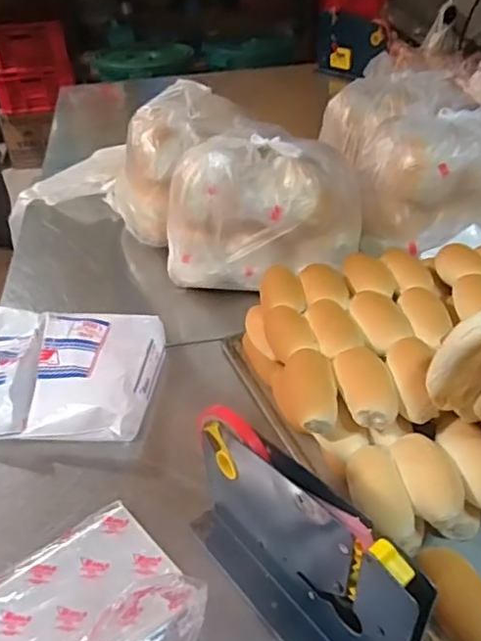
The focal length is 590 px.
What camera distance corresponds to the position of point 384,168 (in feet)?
2.559

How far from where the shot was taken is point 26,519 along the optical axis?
21.31 inches

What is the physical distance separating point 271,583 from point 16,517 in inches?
9.88

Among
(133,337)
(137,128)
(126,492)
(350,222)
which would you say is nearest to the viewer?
(126,492)

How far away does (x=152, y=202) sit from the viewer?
2.883 ft

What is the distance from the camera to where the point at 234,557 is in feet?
1.598

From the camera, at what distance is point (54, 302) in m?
0.829

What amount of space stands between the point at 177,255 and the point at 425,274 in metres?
0.316

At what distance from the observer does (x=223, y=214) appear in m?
0.728

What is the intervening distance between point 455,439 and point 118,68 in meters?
2.361

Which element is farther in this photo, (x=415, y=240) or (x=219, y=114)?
(x=219, y=114)

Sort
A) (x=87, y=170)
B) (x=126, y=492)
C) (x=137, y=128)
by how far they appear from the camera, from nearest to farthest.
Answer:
(x=126, y=492), (x=137, y=128), (x=87, y=170)

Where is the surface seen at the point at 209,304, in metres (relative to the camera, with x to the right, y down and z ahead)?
(-0.043, -0.020, 0.836)

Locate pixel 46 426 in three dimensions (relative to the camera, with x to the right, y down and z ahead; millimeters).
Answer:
(-198, 109, 601)

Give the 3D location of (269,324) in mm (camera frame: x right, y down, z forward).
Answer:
(30, 5, 612)

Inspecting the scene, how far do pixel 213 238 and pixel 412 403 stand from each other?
35.2cm

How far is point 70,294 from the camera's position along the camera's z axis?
84.4 cm

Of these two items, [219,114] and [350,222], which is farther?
[219,114]

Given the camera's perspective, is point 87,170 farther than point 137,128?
Yes

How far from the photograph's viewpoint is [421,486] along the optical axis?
47.0cm

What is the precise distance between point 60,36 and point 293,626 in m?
2.669

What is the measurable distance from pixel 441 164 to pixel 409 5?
1.526 meters

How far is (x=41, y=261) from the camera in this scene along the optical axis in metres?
0.930
